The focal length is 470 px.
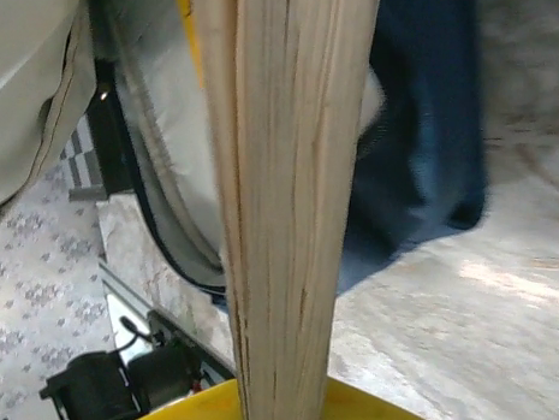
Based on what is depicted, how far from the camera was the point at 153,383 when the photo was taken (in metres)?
0.49

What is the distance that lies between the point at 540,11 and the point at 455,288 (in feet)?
0.41

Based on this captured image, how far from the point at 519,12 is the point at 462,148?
0.06 m

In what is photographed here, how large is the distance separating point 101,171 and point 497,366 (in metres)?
0.43

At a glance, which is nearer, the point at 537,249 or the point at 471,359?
the point at 537,249

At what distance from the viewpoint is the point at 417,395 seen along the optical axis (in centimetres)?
26.9

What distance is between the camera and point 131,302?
26.79 inches

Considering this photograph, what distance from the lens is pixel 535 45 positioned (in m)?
0.18

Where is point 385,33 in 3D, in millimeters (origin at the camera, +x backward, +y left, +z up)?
(-153, -34, 57)

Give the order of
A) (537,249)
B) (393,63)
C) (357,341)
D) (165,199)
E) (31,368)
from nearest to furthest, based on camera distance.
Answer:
(393,63), (537,249), (357,341), (165,199), (31,368)

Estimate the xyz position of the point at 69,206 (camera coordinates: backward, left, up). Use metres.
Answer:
(-0.724, 0.329, 0.006)

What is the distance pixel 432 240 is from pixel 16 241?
2.129ft

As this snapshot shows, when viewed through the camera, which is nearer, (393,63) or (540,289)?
(393,63)

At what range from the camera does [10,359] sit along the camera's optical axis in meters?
0.71

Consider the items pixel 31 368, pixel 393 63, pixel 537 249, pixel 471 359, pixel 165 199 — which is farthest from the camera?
pixel 31 368

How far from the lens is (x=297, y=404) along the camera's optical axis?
63 mm

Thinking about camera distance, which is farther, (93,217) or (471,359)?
(93,217)

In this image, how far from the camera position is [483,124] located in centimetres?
19.9

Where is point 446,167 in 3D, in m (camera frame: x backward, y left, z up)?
(-0.179, -0.063, 0.016)

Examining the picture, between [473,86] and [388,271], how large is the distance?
0.397 feet

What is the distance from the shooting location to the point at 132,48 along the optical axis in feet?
1.27

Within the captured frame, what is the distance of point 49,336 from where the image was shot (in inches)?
29.26

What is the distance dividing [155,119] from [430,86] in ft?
0.88
